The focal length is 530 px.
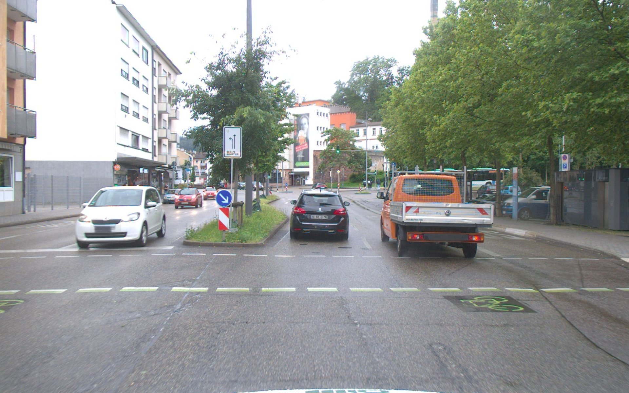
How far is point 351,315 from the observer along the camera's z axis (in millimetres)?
6735

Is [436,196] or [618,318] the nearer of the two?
[618,318]

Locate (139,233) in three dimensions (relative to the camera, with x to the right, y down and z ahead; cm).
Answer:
(-462, 99, 1356)

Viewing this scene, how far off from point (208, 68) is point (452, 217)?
858cm

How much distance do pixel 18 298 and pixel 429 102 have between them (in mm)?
26626

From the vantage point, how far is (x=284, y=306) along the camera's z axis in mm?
7032

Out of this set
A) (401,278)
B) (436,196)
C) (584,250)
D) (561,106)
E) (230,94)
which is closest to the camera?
(401,278)

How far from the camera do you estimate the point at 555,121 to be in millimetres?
18270

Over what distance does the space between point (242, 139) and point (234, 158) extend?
21.4 inches

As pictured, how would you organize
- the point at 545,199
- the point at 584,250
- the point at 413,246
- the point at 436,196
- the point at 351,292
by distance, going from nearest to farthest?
the point at 351,292, the point at 413,246, the point at 436,196, the point at 584,250, the point at 545,199

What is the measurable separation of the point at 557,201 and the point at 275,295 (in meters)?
21.8

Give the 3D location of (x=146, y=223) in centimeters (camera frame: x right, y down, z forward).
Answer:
(-449, 75, 1371)

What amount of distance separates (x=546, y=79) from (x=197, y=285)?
18.5 meters

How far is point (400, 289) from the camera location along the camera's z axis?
27.6ft

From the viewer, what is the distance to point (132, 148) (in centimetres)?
4980

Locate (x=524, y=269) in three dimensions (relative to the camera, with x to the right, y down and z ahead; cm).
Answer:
(420, 148, 1087)

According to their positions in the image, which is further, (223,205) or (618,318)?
(223,205)

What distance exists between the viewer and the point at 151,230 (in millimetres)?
14139

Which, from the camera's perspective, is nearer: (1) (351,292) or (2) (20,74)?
(1) (351,292)

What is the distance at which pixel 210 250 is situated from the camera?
12.7m

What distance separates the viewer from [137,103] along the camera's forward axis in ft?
170

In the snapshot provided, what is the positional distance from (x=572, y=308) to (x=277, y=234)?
11.2 m

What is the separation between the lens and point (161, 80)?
200 ft
